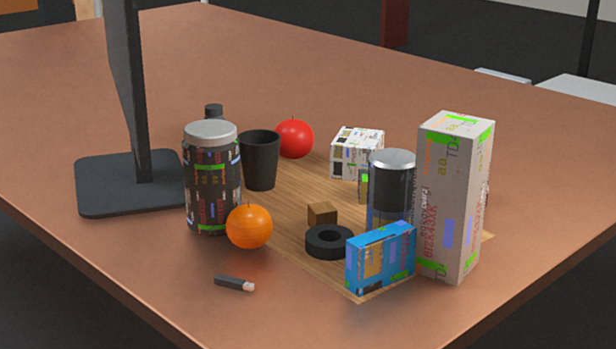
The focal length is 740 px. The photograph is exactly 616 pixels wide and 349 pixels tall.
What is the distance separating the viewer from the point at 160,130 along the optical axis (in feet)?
4.533

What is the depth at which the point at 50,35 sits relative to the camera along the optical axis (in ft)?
6.684

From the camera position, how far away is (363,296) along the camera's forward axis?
2.906 feet

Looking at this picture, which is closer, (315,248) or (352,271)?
(352,271)

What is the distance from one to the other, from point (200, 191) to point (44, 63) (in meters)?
0.980

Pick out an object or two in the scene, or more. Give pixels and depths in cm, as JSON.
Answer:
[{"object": "plug", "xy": [233, 283], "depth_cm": 89.3}, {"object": "box", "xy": [380, 257], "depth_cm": 87.9}, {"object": "can", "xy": [389, 187], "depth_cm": 94.9}]

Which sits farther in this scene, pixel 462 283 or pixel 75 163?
pixel 75 163

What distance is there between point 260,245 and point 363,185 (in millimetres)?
204

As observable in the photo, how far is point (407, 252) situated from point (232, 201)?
0.250m

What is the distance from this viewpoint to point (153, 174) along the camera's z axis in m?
1.179

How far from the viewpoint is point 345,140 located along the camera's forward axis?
118.3 cm

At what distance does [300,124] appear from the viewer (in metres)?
1.236

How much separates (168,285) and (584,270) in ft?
5.236

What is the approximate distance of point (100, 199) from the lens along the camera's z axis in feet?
3.592

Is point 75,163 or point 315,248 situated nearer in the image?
point 315,248

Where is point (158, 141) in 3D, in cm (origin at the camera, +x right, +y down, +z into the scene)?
(-27.0, -5.9, 133.2)

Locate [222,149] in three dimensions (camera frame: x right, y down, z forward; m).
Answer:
(-0.111, -0.033, 0.962)

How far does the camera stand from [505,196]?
1139mm
